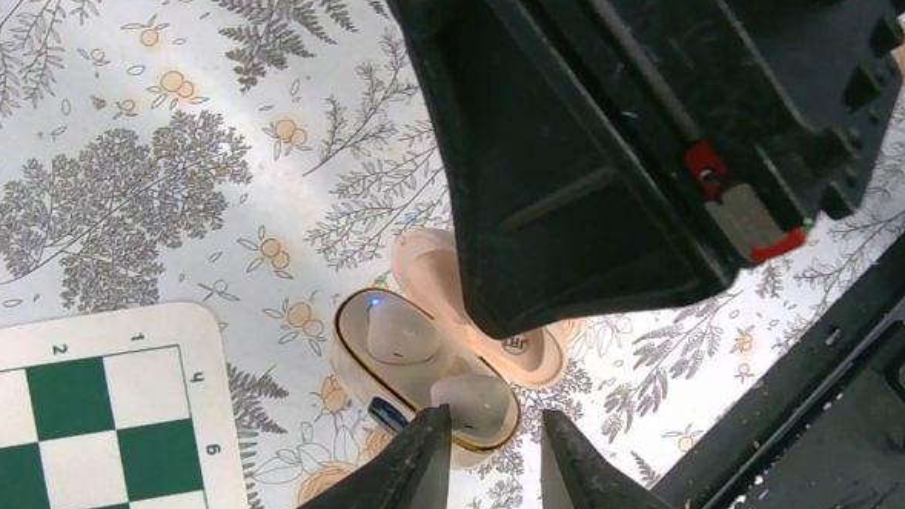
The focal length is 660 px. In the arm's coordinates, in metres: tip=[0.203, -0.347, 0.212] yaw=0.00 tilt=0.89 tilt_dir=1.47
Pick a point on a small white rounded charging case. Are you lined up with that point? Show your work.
Small white rounded charging case: at (429, 369)
Spot straight below the gripper: (488, 416)
Gap right in the image: about -0.015 m
Gap up in the image: about 0.011 m
Image right, in the arm's axes = (cos(yaw), sin(yaw)) = (cos(0.00), sin(0.00)) = (1.000, 0.000)
Image up, in the arm's axes = (-sin(yaw), cos(yaw)) = (0.000, 1.000)
Move = gap right * image right + gap up * image up = -0.015 * (1.000, 0.000) + 0.011 * (0.000, 1.000) = (-0.015, 0.011) m
New position = tip + move = (0.203, -0.347) + (-0.015, 0.011) = (0.188, -0.336) m
Distance to move = sqrt((-0.015)^2 + 0.011^2) = 0.019 m
Lined up (within 0.02 m)? 0.019 < 0.02, so yes
